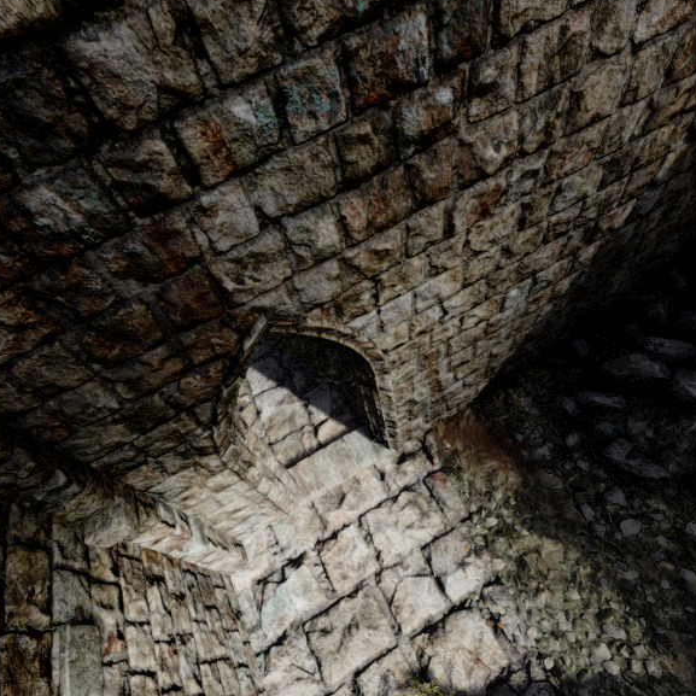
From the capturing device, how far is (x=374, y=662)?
16.5 feet

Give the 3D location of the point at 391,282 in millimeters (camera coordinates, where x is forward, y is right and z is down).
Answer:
(3541, 390, -588)

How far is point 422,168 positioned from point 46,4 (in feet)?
7.11

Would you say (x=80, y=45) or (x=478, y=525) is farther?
(x=478, y=525)

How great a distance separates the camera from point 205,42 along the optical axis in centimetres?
181

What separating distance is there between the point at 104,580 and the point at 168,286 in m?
2.76

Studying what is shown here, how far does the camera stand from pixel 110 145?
1887mm

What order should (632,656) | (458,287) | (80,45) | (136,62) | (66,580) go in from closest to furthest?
(80,45)
(136,62)
(66,580)
(458,287)
(632,656)

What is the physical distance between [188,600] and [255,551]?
5.37ft

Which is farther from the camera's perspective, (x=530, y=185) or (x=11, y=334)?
(x=530, y=185)

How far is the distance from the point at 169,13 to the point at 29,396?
96.0 inches

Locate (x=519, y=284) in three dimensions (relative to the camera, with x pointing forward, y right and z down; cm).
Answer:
(465, 201, -75)

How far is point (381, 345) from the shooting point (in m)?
4.25

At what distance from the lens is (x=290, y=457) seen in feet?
22.4

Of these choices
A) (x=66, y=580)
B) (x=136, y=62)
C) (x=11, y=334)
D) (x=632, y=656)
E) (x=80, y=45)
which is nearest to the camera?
(x=80, y=45)

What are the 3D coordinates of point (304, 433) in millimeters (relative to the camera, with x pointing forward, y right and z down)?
(7096, -813, 1594)

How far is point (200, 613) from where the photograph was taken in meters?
4.58

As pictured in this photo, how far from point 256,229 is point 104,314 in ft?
3.68

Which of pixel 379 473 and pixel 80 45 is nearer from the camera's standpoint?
pixel 80 45

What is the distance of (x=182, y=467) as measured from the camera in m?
3.94

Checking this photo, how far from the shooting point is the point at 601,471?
18.8ft

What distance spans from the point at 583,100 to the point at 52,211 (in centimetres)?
371

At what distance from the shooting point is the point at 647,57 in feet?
10.2
